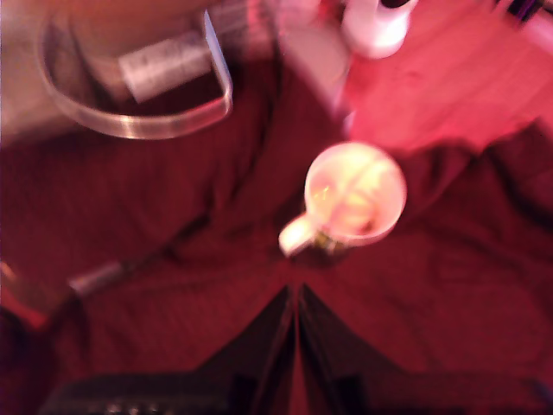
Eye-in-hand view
the coffee cup at (352, 198) depth from viewpoint (cm): 36
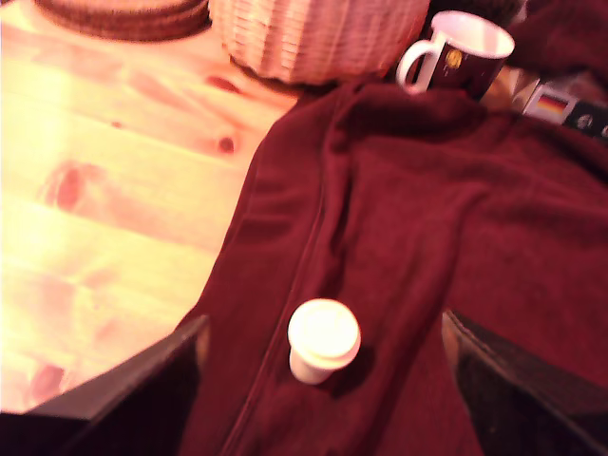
the dark mug at (460, 54) depth from viewpoint (cm): 40
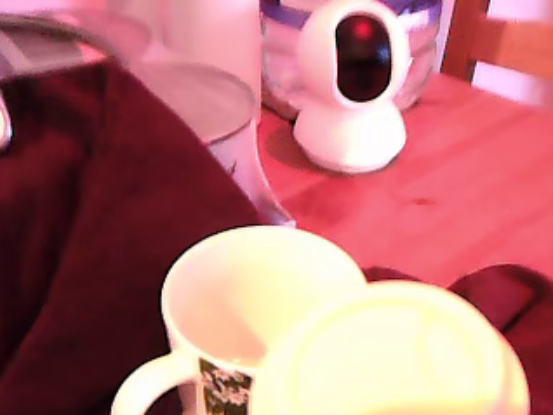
the spot at pixel (275, 153) depth from viewpoint (cm): 60
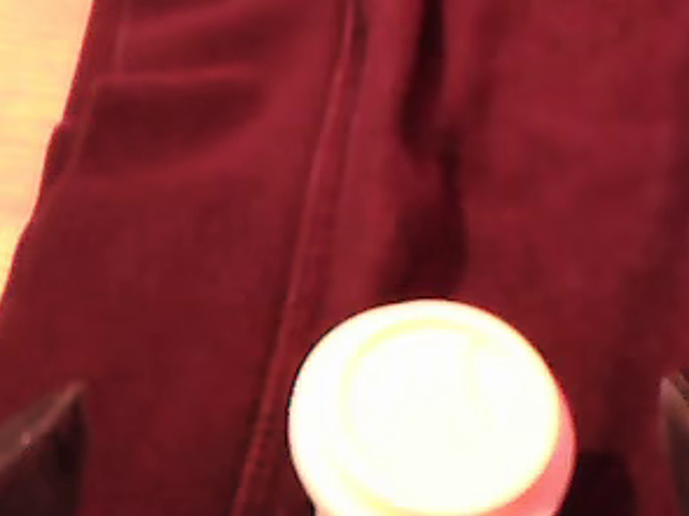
the pale coffee capsule at (428, 451) depth from viewpoint (cm): 13
